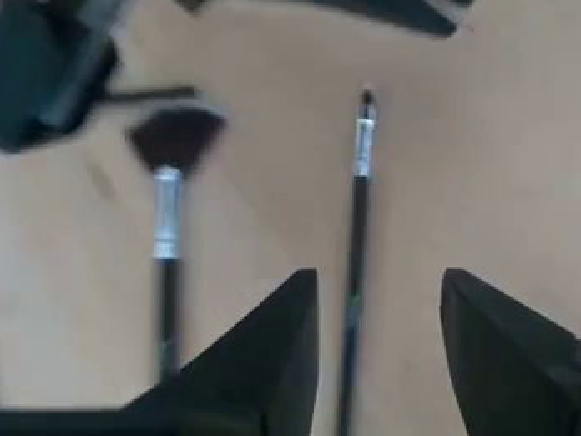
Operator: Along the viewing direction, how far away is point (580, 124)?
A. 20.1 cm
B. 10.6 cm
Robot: A
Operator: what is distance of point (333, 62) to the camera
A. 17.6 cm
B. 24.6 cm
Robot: B
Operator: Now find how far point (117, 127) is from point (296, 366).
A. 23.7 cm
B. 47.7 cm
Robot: A
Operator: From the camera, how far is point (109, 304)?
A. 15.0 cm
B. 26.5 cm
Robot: B
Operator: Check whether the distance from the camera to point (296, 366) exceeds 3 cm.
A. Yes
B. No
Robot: A
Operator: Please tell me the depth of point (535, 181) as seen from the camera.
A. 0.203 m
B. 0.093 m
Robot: A
